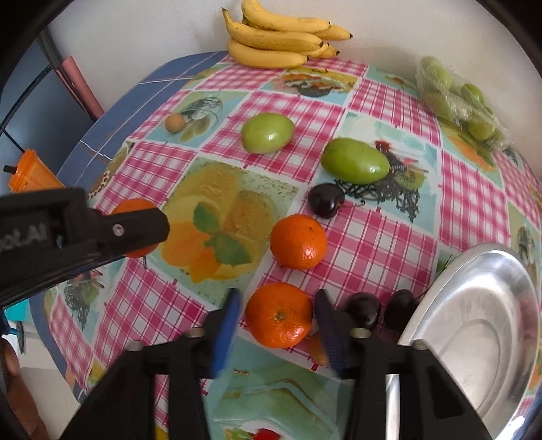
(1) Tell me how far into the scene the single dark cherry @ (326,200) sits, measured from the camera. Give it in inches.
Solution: The camera is 5.6 inches from the single dark cherry @ (326,200).
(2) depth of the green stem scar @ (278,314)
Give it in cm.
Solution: Its depth is about 10.5 centimetres.
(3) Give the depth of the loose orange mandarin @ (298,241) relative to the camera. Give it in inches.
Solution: 4.8 inches, roughly.
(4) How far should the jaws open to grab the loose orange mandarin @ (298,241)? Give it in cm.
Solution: 3.6 centimetres, roughly.
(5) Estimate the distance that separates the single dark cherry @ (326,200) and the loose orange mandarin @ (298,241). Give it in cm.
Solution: roughly 4.1 centimetres
